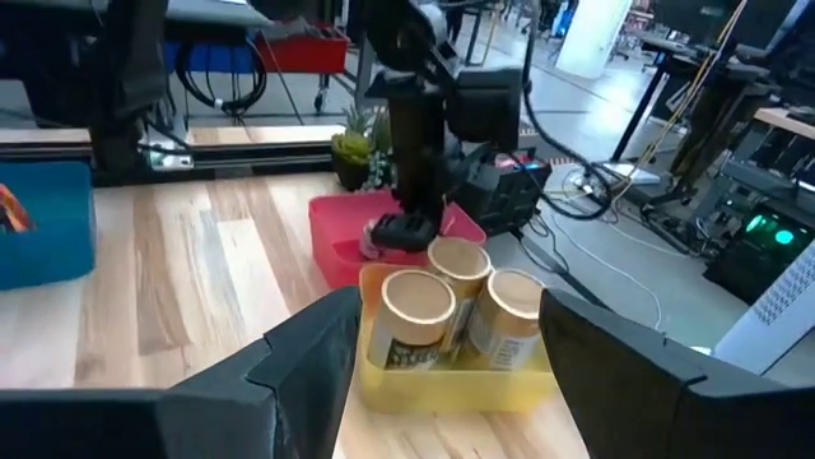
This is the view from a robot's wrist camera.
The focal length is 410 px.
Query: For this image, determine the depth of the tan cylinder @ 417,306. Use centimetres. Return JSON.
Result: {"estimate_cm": 32.0}
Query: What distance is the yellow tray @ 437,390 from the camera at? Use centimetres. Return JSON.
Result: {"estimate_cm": 34.3}
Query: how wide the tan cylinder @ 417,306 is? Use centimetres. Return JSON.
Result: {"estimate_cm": 5.3}
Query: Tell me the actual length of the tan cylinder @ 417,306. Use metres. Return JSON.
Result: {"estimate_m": 0.078}
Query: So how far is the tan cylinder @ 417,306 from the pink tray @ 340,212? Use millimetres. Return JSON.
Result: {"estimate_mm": 227}
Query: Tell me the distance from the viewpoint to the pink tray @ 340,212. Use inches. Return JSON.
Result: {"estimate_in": 20.1}
